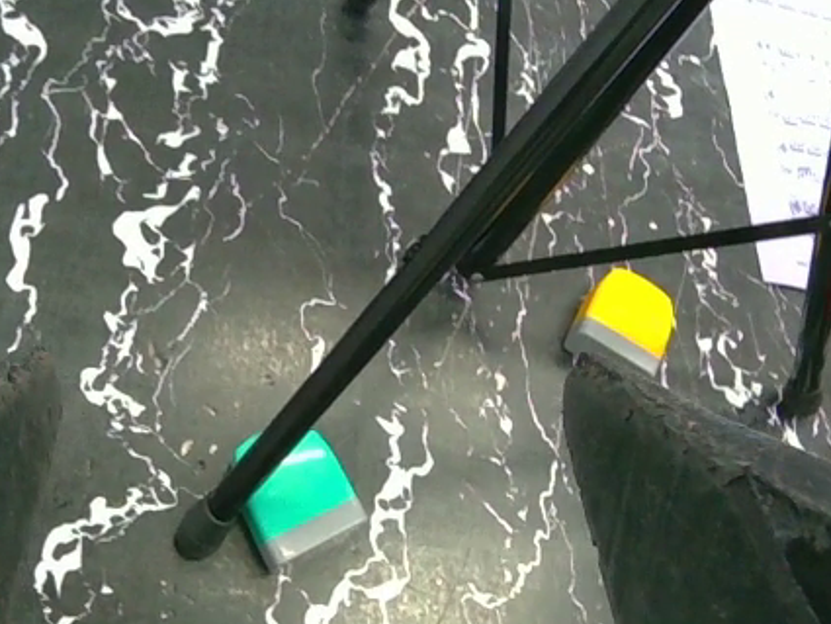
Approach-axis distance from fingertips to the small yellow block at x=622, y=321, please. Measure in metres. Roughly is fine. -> It's 0.16 metres.
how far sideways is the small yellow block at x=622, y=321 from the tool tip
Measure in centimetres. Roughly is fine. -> My estimate is 15 centimetres to the right.
